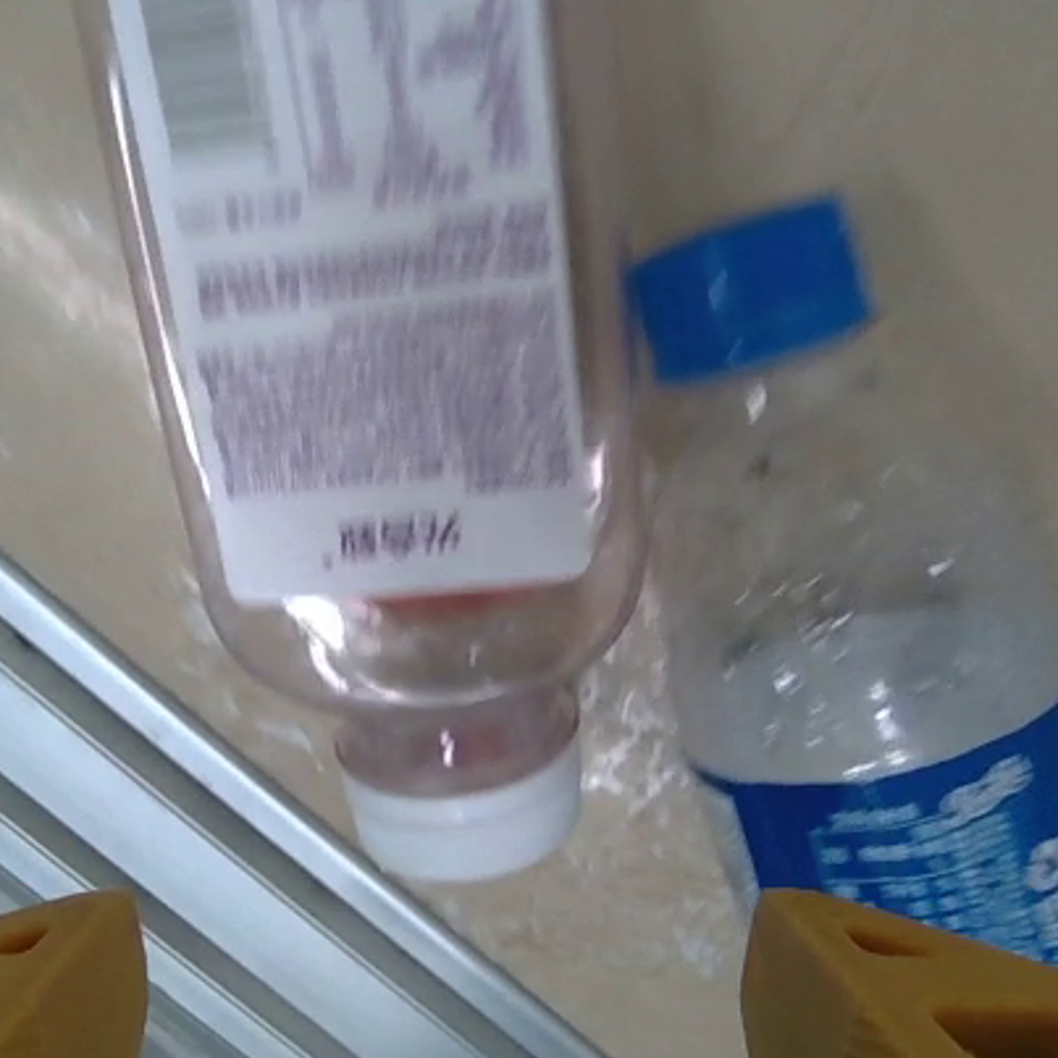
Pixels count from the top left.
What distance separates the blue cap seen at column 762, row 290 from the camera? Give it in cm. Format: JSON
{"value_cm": 13.2}
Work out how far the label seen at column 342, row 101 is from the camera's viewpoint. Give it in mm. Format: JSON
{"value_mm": 128}
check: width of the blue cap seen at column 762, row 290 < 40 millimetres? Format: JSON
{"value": true}
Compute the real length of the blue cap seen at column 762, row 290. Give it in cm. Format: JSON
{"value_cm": 2.8}
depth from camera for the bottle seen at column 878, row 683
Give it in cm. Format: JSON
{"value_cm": 13.3}
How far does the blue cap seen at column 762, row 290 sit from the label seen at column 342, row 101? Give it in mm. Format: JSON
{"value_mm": 58}
